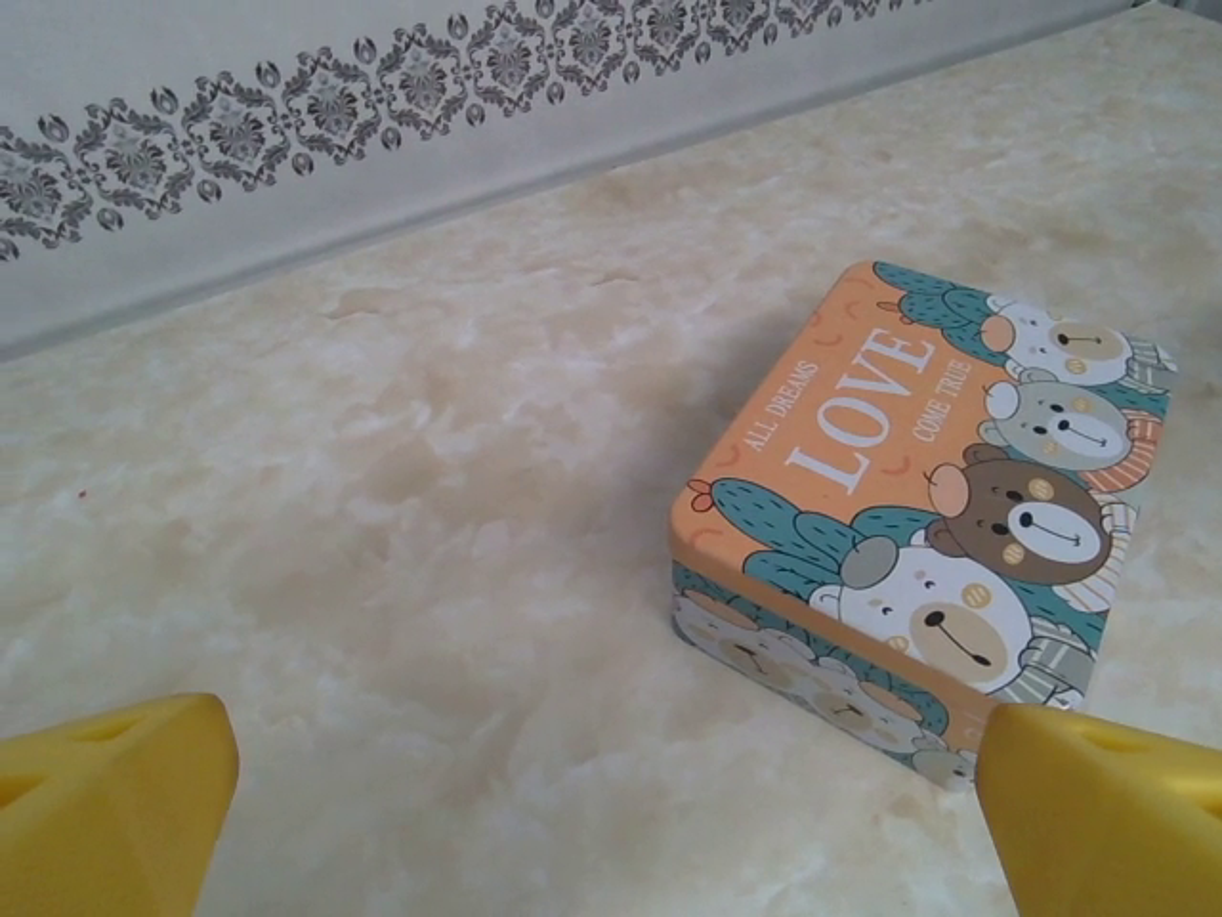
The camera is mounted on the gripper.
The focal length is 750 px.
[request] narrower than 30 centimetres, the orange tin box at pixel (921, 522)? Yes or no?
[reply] Yes
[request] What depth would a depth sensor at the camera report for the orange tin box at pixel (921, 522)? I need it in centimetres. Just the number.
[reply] 24.0
